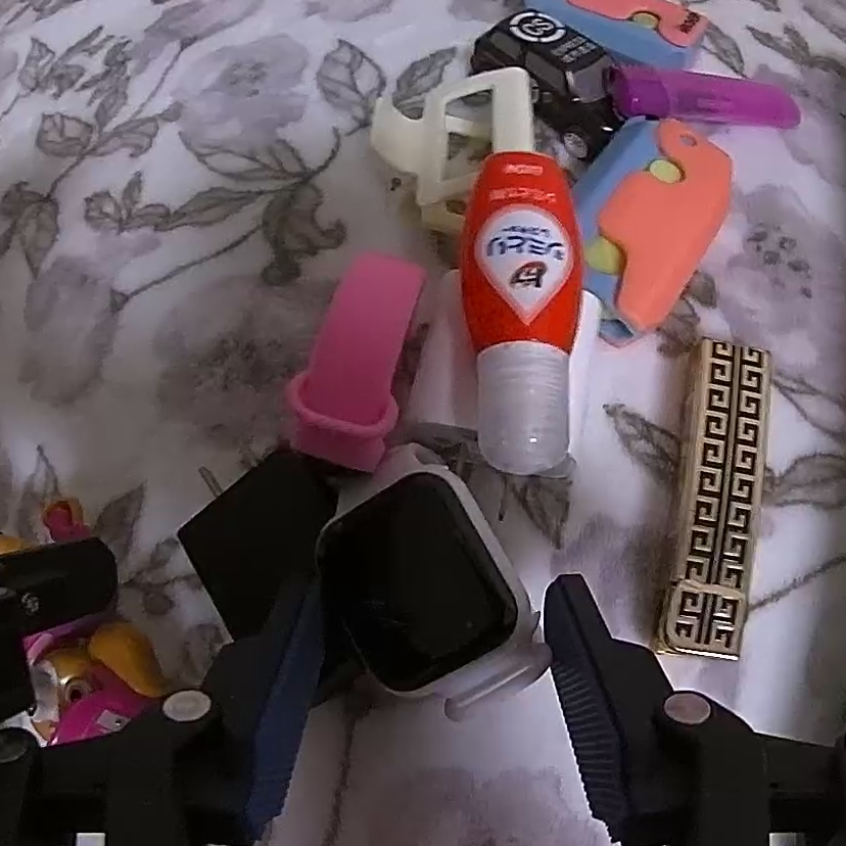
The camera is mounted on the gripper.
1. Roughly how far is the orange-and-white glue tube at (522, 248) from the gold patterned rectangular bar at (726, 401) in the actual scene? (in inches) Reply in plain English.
As the crow flies, the orange-and-white glue tube at (522, 248) to the gold patterned rectangular bar at (726, 401) is 2.6 inches.
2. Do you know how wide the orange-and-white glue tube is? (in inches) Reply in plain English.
Width-wise, the orange-and-white glue tube comes in at 1.0 inches.
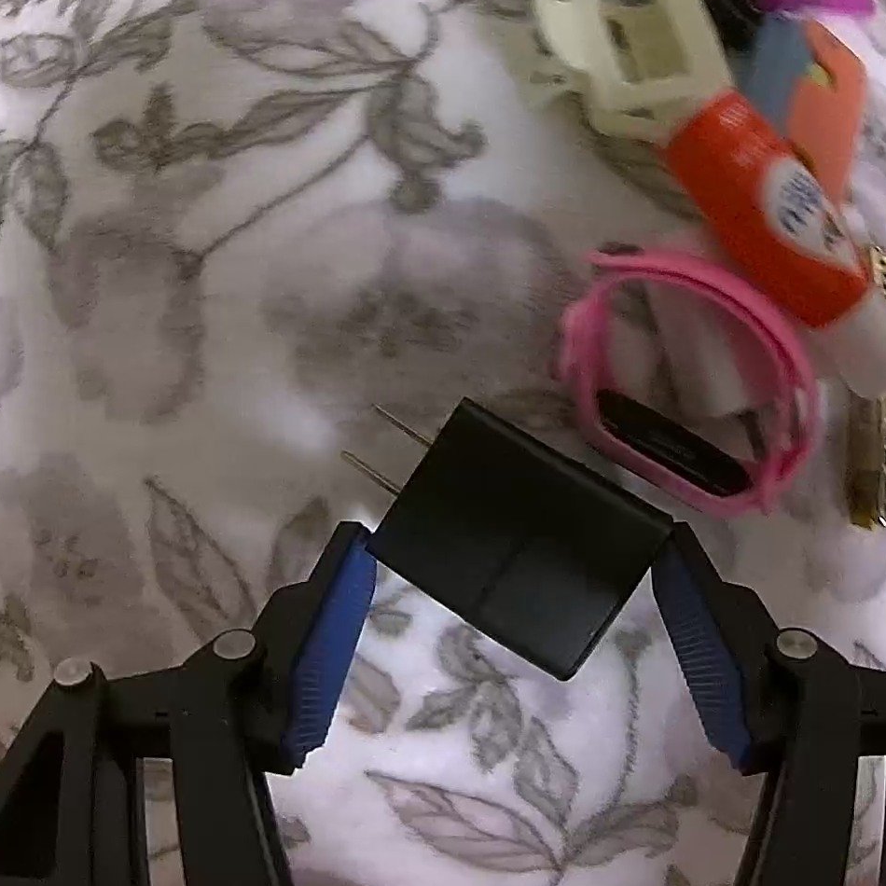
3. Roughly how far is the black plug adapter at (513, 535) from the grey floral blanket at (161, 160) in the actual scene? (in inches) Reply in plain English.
As the crow flies, the black plug adapter at (513, 535) to the grey floral blanket at (161, 160) is 5.4 inches.
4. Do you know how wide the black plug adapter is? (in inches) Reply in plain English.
Width-wise, the black plug adapter comes in at 1.9 inches.
